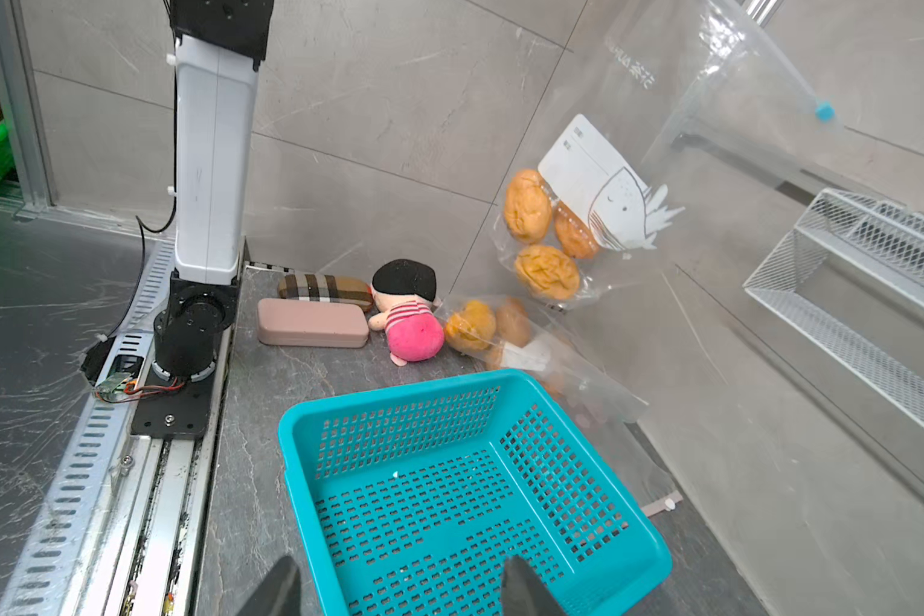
### Between the plaid case located at (305, 287) and the image centre, which has the larger pixel x-coordinate, the centre or the object?
The centre.

### To slip past the plaid case located at (305, 287) without contact, should the gripper travel along the right or left part of the frame?
Right.

### With x increasing rightward, is the step dx from the pink case located at (293, 322) to the image centre positive?
Yes.

